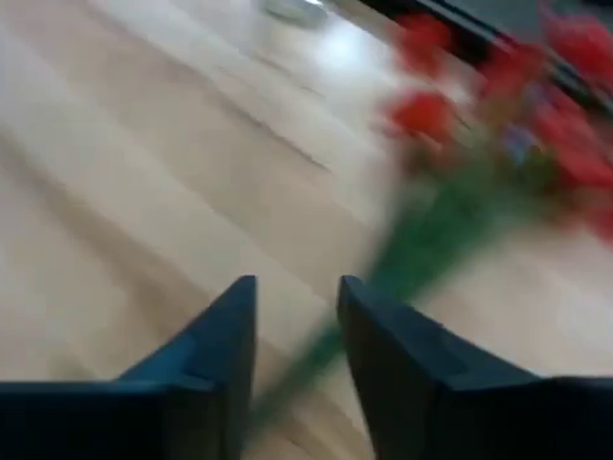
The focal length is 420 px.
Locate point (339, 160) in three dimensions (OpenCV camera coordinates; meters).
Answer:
(0.017, -0.038, 0.226)

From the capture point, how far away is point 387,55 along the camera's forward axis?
271 millimetres

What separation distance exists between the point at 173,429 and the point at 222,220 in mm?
168

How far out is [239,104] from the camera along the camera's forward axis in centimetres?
23.4

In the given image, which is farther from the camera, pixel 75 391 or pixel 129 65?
pixel 129 65

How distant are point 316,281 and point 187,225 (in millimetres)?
66

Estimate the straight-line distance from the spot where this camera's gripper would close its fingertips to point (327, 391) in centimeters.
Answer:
7.9

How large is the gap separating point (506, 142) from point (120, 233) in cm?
19.1

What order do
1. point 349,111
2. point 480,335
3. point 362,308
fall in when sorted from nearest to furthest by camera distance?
point 362,308
point 480,335
point 349,111

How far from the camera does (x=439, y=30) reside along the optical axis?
0.270 metres

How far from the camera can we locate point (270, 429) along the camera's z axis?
0.161 meters

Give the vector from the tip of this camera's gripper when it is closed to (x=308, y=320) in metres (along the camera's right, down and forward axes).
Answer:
(0.000, 0.022, 0.074)

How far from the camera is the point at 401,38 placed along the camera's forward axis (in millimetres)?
278

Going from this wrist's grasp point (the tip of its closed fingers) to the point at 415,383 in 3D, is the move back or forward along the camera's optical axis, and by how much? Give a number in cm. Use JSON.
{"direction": "back", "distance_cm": 4.1}

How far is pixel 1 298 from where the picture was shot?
16.5 centimetres

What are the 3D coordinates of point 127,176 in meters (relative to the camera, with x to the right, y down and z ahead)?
(-0.090, -0.027, 0.201)

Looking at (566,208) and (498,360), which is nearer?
(498,360)

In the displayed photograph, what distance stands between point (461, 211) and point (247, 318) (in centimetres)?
15.9

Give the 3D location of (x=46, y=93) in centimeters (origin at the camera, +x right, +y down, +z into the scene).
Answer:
(-14.5, -7.6, 21.7)

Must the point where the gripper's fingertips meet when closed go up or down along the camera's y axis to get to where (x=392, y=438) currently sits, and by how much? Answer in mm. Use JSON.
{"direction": "down", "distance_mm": 21}

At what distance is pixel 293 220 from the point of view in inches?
8.09

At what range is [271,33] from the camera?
10.40 inches

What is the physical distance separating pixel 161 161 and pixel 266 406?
0.422 ft

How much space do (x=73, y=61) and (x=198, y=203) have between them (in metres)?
0.123

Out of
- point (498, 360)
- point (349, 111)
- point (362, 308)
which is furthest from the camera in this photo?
point (349, 111)

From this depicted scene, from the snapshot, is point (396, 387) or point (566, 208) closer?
point (396, 387)

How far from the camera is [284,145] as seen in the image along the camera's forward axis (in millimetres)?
226
